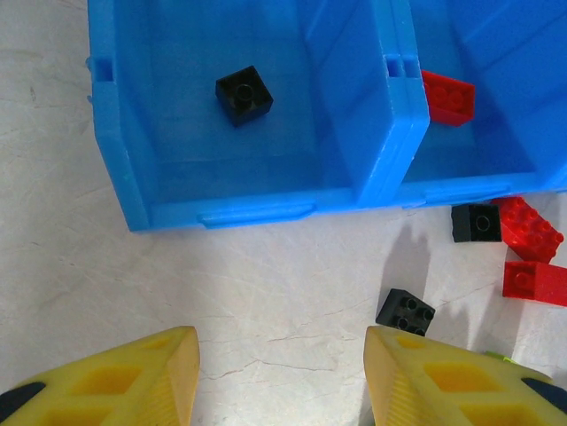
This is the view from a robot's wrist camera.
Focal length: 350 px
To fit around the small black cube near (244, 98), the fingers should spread 35 millimetres.
